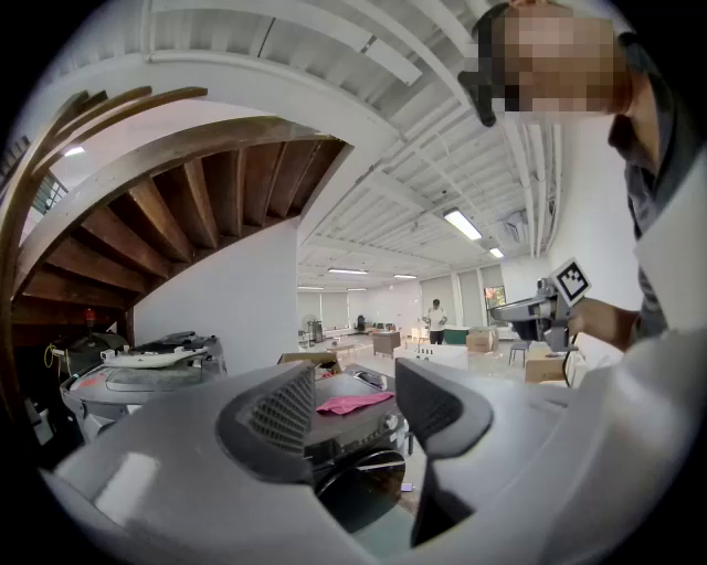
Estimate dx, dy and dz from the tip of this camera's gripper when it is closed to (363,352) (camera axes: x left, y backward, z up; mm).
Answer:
(-239, -5191, -2367)

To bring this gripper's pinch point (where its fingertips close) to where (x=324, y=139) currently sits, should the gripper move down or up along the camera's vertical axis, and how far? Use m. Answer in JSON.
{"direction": "up", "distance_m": 0.987}

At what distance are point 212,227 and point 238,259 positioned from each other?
0.474m

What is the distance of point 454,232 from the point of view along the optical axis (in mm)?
2462

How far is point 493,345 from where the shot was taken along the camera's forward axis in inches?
144.89

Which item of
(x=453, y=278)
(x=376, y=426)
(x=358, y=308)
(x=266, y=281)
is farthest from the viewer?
(x=358, y=308)

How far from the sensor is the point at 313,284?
5335 mm

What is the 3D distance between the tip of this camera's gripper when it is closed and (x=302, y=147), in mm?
1327

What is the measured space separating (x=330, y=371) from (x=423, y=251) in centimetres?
355.4

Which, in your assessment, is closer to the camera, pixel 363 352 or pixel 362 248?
pixel 362 248

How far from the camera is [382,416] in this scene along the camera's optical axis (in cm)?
58.9

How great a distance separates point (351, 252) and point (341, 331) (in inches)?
143.90

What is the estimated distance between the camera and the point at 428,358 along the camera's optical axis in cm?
293.3

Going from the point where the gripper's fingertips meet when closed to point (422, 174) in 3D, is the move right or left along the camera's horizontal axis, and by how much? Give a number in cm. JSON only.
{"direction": "right", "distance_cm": 69.1}

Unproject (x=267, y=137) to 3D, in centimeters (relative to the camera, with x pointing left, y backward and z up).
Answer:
(44.1, -61.6, 71.5)

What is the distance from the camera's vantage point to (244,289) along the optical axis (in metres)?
1.525

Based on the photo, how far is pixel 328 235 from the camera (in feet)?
9.481

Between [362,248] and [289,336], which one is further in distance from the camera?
[362,248]

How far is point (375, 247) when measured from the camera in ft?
11.757

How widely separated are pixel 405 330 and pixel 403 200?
5.148 m

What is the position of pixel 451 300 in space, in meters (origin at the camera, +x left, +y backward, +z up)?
(-3.219, -5.200, -0.690)

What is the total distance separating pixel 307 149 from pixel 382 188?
0.784 m

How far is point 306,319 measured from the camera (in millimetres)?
5407

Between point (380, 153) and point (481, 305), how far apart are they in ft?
18.136

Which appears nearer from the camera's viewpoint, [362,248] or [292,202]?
[292,202]

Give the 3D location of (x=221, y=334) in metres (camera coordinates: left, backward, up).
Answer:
(1.312, -1.314, -0.531)

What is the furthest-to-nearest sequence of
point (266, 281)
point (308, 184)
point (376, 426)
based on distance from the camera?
point (266, 281)
point (308, 184)
point (376, 426)
